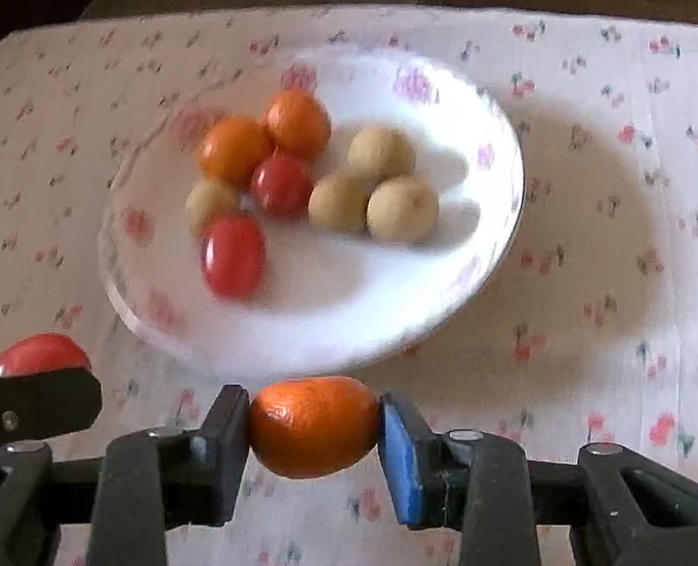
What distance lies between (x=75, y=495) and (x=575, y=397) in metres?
0.196

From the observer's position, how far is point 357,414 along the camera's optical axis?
0.445 feet

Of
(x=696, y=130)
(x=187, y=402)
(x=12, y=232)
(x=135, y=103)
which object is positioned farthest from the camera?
(x=135, y=103)

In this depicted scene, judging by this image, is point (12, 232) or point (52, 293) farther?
point (12, 232)

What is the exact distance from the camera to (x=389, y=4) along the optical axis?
402 mm

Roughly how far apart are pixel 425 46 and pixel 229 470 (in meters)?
0.305

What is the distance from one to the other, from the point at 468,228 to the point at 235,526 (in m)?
0.153

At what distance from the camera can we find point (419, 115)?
306 millimetres

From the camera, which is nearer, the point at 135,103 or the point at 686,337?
the point at 686,337

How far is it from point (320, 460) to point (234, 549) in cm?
11.3

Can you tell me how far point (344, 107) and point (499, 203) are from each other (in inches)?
4.27

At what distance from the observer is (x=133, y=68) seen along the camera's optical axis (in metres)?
0.395

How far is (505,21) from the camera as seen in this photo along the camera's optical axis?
1.150ft

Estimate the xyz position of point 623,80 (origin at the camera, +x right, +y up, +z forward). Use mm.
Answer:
(153, 110, 318)

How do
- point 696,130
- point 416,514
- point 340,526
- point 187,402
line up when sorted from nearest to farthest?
1. point 416,514
2. point 340,526
3. point 187,402
4. point 696,130

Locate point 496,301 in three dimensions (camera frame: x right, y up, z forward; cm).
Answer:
(6.1, -0.8, 26.0)

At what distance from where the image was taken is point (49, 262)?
1.013ft

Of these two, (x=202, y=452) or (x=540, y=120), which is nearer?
(x=202, y=452)

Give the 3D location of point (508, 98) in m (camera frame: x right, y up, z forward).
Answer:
(0.086, 0.098, 0.325)

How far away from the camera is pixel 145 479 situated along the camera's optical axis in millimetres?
82

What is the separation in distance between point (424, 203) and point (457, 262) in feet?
0.092

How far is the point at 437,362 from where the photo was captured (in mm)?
250

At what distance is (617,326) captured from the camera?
244mm
